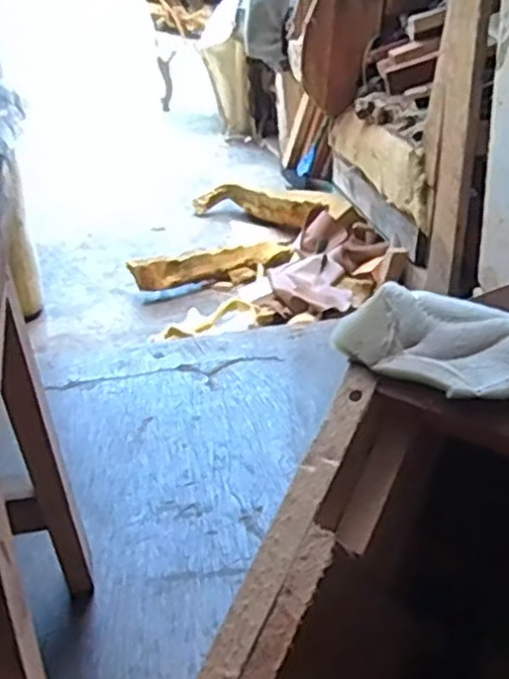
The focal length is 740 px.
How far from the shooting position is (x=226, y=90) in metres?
2.628

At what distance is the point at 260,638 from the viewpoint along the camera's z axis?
34.1cm

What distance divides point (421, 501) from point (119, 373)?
2.251ft

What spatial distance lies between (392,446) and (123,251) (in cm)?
153.7

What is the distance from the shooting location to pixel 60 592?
2.586 feet

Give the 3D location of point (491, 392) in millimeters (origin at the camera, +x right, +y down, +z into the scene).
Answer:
(114, 25, 349)

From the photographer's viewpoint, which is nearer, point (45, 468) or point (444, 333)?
point (444, 333)

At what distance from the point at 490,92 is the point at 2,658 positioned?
1088mm

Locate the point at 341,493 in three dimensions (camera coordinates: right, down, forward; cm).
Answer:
(4.6, 8.2, 38.9)

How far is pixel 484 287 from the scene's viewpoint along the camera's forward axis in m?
1.246

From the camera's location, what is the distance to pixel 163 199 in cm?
239.1

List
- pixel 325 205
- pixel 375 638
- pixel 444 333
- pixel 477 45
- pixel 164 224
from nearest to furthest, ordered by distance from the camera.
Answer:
pixel 444 333 → pixel 375 638 → pixel 477 45 → pixel 325 205 → pixel 164 224

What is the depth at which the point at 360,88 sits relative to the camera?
5.643ft

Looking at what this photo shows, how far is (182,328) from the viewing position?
1.452m

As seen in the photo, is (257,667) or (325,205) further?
(325,205)

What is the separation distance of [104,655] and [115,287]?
105.7cm

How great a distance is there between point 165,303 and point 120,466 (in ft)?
2.367

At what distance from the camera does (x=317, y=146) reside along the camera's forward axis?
219.9 cm

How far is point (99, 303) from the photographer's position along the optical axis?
1618 mm

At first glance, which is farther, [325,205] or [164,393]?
[325,205]

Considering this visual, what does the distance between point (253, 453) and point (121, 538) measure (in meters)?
0.208

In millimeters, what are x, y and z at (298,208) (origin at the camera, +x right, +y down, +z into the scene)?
(108, -318, 1803)

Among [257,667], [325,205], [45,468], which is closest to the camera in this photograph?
[257,667]
